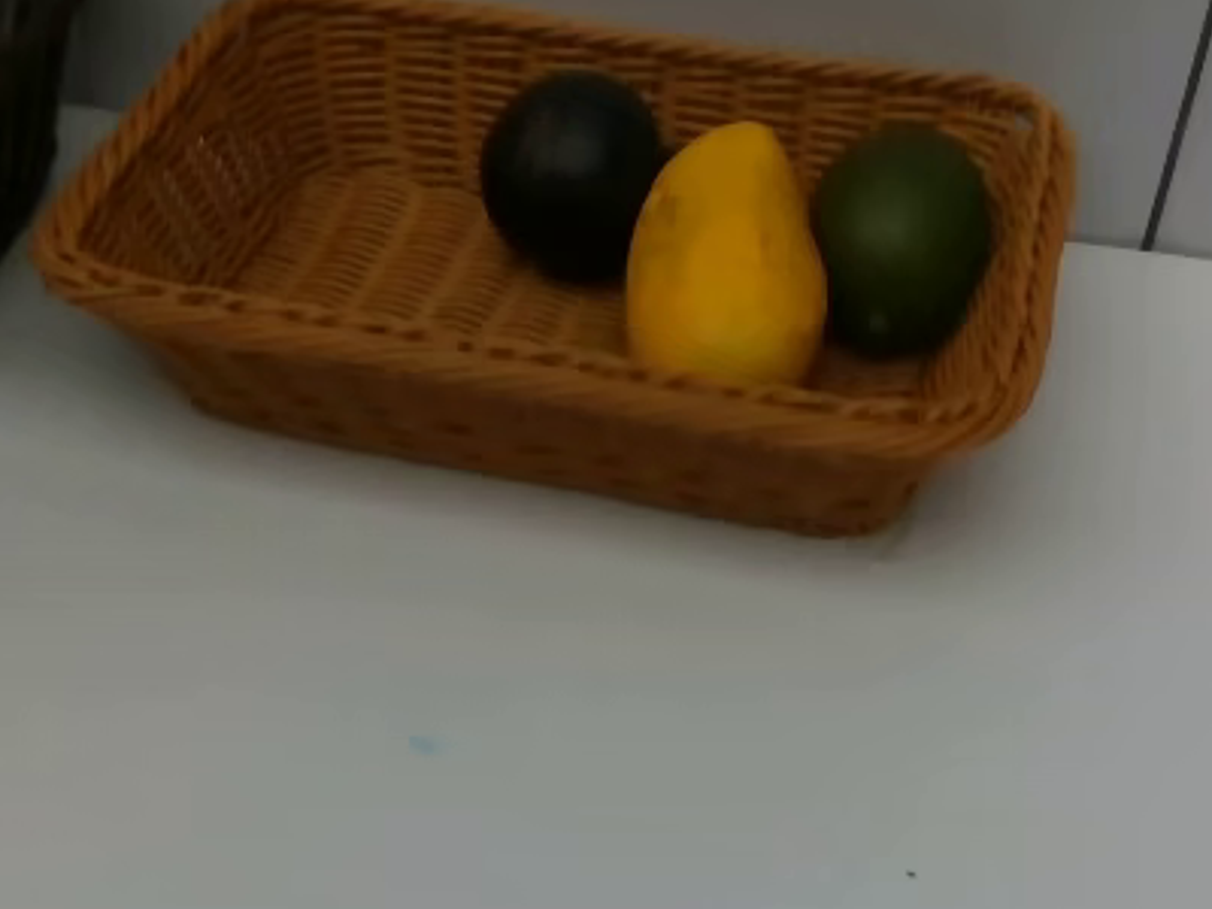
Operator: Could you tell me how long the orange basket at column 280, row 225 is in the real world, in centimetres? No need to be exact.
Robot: 30 centimetres
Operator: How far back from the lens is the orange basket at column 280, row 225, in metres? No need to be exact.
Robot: 0.66 metres
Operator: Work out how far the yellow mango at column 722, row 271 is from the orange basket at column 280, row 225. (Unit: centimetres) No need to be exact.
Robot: 19 centimetres
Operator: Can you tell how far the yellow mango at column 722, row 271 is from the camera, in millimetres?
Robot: 556 millimetres
